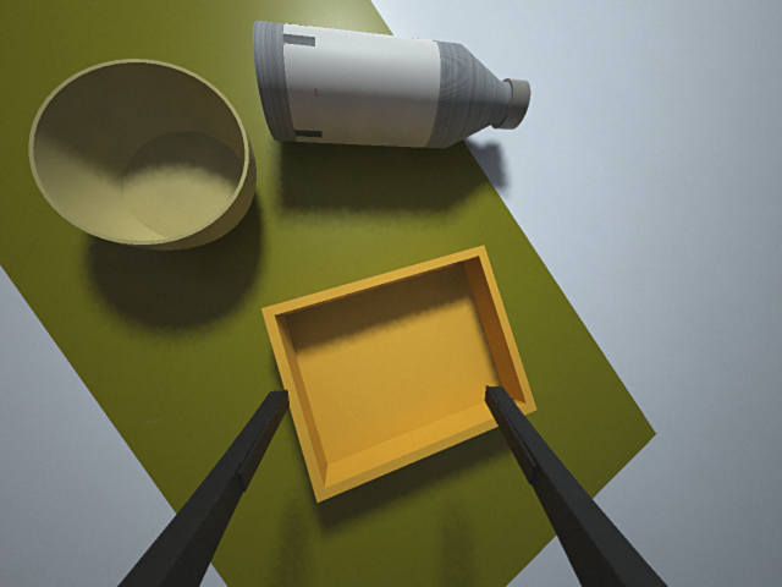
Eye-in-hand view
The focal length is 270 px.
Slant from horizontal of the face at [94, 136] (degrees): 72
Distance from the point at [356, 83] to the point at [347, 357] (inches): 6.5
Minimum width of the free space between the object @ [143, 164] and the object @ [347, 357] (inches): 2.0
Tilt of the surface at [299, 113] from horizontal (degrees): 64
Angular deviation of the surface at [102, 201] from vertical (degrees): 24
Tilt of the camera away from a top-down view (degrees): 10
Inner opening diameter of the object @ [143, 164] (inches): 3.9
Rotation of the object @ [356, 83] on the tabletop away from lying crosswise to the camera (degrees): 3
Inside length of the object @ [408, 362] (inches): 5.3
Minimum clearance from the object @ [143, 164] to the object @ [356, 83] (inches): 0.5
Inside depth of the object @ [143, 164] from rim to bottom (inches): 1.5
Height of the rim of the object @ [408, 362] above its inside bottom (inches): 1.0
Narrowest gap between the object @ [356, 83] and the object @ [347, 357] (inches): 3.0
